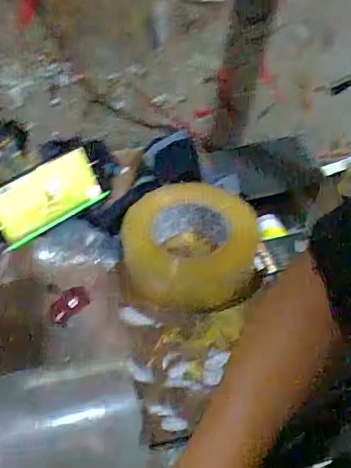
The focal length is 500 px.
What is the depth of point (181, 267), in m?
0.540
